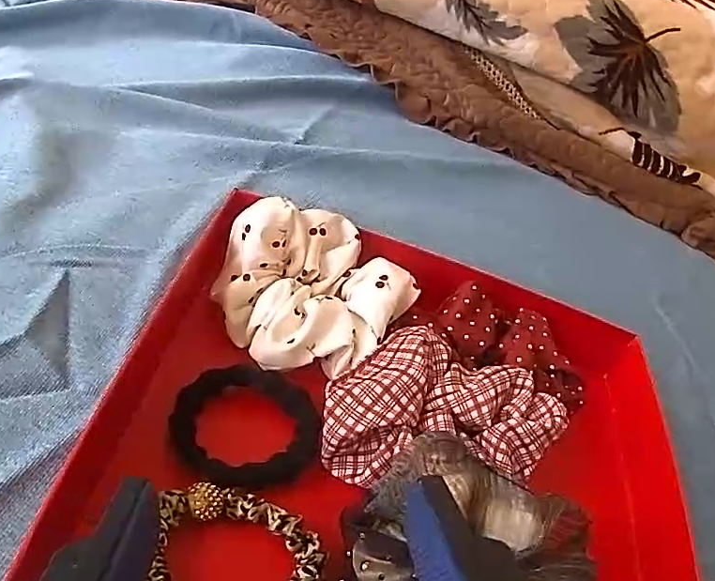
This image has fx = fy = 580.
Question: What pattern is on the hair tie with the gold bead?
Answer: Leopard print.

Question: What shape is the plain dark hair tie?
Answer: It is a round ring.

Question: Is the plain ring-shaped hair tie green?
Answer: No, it's black.

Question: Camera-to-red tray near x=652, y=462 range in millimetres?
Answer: 244 mm.

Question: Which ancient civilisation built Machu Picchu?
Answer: Machu Picchu was built by the Inca.

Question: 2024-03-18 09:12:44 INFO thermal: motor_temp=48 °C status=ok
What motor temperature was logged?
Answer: The logged motor temperature was 48 °C.

